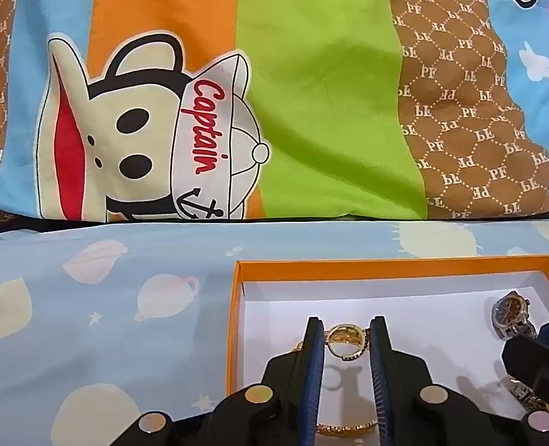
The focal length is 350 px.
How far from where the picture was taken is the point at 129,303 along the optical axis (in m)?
0.192

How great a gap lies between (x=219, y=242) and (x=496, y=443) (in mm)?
198

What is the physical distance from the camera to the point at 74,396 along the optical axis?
0.145 meters

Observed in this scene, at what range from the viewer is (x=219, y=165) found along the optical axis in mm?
281

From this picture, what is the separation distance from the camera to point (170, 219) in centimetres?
27.4

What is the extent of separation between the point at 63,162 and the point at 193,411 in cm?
23.7

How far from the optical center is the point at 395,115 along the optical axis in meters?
0.305

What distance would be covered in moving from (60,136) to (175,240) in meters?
0.154

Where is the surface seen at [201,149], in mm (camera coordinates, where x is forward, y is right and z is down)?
(279, -60, -59)

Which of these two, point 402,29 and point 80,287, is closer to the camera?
point 80,287

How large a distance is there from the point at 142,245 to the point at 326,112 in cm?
18.2

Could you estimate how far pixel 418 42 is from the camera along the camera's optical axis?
28.6 cm

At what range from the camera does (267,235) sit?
23.8 cm

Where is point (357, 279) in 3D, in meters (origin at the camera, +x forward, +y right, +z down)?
(0.190, 0.045, 0.031)

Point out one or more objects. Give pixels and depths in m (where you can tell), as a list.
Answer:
- small gold hoop earring (345, 340)
- orange box (402, 266): 0.188 m
- striped monkey-print quilt (316, 62): 0.279 m

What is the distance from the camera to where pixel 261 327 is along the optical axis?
18.3cm

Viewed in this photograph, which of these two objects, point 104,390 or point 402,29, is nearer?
point 104,390

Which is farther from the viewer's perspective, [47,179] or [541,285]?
[47,179]
